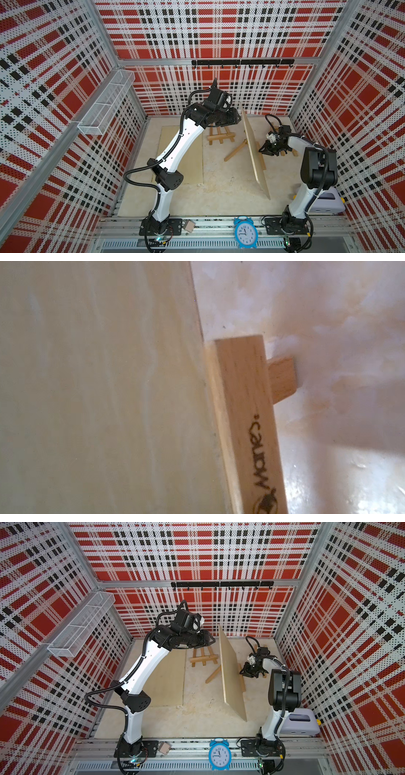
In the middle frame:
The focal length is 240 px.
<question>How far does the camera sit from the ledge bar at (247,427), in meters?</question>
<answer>0.076 m.</answer>
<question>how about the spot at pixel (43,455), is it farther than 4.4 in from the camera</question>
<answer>No.</answer>
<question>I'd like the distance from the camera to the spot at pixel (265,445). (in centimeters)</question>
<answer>7.9 cm.</answer>
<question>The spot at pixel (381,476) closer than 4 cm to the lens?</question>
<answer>No.</answer>
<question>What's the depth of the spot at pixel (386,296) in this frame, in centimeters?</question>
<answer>8.5 cm.</answer>
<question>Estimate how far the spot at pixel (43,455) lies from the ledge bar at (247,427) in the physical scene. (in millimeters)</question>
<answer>55 mm.</answer>
